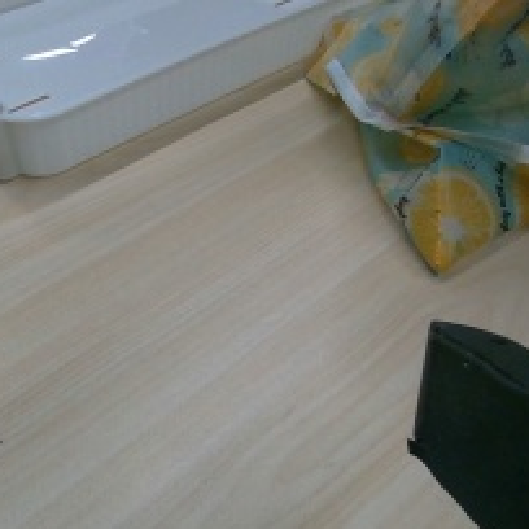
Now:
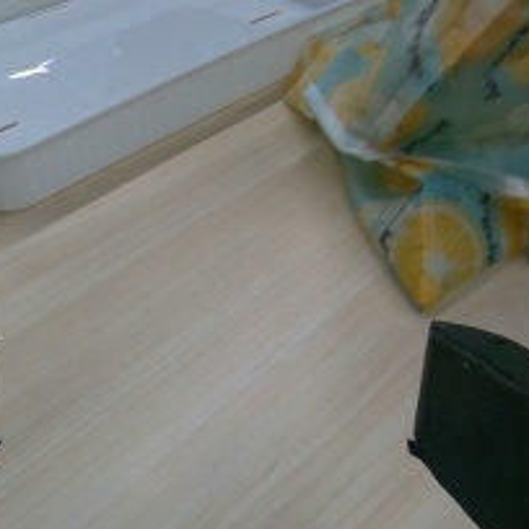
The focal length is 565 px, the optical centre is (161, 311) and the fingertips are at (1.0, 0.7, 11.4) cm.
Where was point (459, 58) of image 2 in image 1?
[476, 25]
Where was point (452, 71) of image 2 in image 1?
[470, 38]
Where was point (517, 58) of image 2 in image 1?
out of view
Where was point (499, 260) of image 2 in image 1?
[512, 228]
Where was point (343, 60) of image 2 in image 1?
[365, 36]
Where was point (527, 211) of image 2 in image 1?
out of view
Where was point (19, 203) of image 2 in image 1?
[51, 169]
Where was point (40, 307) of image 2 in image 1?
[69, 264]
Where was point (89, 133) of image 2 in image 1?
[119, 102]
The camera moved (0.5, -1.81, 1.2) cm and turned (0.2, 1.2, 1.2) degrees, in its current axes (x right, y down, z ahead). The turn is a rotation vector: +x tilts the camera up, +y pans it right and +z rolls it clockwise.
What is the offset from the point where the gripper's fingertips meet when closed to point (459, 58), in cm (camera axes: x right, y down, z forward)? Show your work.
In image 1: (476, 25)
Lens distortion: small
Corrected for the turn = (476, 25) rotated by (-0.2, -1.2, -1.2) degrees = (454, 24)
Disparity in y = 24 - 58 = -34 px
Pixels from centre = 24 - 311 = -287 px
Depth = (focal length * move down - pixels from centre * move ahead) / disparity = (565 * (-1.81) - (-287) * 1.2) / (-34) = (-1022.65 - (-344.4)) / (-34) = -678.25 / (-34) = 19.9 cm
Right of the camera = (x - centre x) * depth / focal length = (459 - 161) * 19.9 / 565 = 10.5 cm
Down from the camera = (y - centre y) * depth / focal length = (58 - 311) * 19.9 / 565 = -8.9 cm
From the fingertips = (right, down, depth) - fingertips = (10.5, -8.9, 19.9) - (1.0, 0.7, 11.4) = (9.5, -9.6, 8.5) cm
Between the fingers? no
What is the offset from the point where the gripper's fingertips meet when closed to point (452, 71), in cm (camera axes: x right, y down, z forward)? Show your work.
In image 1: (470, 38)
Lens distortion: small
Corrected for the turn = (470, 38) rotated by (-0.2, -1.2, -1.2) degrees = (449, 37)
Disparity in y = 37 - 71 = -34 px
Pixels from centre = 37 - 311 = -274 px
Depth = (focal length * move down - pixels from centre * move ahead) / disparity = (565 * (-1.81) - (-274) * 1.2) / (-34) = (-1022.65 - (-328.8)) / (-34) = -693.85 / (-34) = 20.4 cm
Right of the camera ≈ 10.7 cm
Down from the camera ≈ -8.7 cm
From the fingertips = (right, down, depth) - fingertips = (10.7, -8.7, 20.4) - (1.0, 0.7, 11.4) = (9.7, -9.4, 9.0) cm
Between the fingers? no
